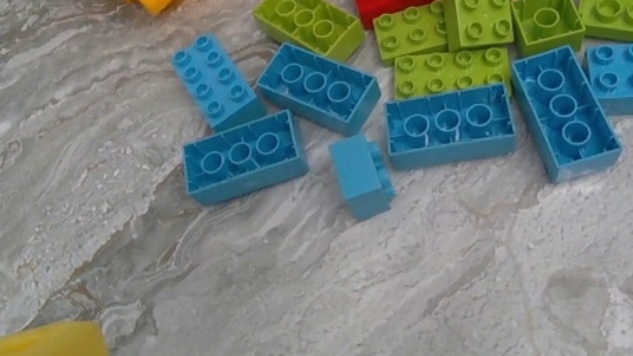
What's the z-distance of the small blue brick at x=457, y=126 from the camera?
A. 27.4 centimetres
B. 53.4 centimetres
A. 27.4 centimetres
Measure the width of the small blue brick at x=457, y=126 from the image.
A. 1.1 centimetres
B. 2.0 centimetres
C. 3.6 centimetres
C. 3.6 centimetres
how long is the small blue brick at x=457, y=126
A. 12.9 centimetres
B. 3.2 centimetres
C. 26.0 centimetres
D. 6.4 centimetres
D. 6.4 centimetres
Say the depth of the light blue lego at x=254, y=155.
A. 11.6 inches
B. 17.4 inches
A. 11.6 inches
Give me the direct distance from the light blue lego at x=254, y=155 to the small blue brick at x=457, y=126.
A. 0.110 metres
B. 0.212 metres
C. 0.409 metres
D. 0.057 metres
A. 0.110 metres
